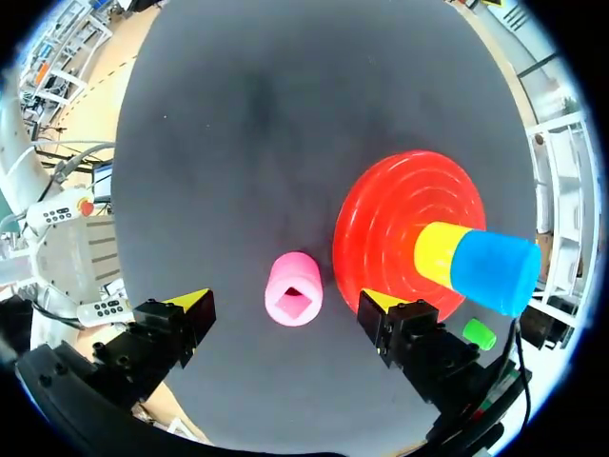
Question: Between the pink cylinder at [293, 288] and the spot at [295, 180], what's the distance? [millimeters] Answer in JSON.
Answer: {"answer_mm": 84}

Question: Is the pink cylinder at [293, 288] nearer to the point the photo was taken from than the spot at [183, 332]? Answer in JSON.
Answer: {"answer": false}

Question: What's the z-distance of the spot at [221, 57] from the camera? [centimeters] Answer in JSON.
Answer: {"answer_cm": 15.0}

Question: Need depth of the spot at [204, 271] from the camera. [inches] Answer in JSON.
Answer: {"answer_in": 6.5}

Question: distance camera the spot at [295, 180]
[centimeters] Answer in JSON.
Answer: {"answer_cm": 15.6}

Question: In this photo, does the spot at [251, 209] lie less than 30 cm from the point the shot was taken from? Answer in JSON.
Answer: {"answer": true}

